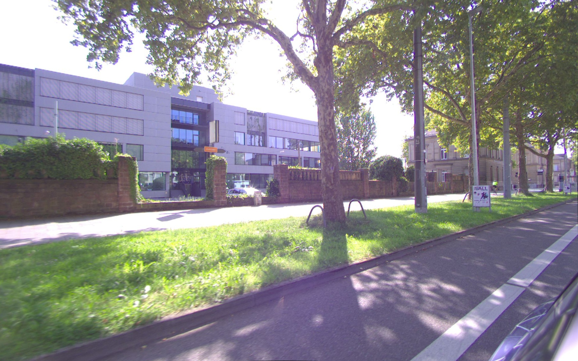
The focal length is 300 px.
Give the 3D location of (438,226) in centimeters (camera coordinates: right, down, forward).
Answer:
(446, 137, 867)

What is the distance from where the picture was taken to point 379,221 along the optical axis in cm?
955

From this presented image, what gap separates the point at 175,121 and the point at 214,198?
1545 inches

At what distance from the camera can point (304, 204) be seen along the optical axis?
60.2 feet

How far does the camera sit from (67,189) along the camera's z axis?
40.2ft

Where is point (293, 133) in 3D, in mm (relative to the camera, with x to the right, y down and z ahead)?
(1903, -9351, 66745)

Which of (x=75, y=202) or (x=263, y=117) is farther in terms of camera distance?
(x=263, y=117)

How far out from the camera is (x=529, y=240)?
7.13 meters

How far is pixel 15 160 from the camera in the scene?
11231 millimetres

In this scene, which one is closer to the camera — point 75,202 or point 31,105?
point 75,202

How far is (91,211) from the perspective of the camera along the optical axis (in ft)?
41.5

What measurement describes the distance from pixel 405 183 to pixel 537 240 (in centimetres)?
2350

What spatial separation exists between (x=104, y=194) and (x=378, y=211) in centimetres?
1206

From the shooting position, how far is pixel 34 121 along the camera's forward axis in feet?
124

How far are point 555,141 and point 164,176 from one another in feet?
179

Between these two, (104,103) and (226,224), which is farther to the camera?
(104,103)

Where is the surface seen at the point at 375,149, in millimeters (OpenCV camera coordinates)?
(13140, -3778, 43415)

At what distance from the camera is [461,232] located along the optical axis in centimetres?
795

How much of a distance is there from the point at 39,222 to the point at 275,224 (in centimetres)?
812

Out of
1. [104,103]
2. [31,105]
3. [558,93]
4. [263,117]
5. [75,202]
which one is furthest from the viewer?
[263,117]

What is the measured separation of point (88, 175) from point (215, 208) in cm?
569

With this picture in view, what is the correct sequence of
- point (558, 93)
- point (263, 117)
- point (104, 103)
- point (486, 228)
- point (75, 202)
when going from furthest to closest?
point (263, 117) > point (104, 103) > point (558, 93) > point (75, 202) > point (486, 228)

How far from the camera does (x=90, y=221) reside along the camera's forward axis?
10.3 metres
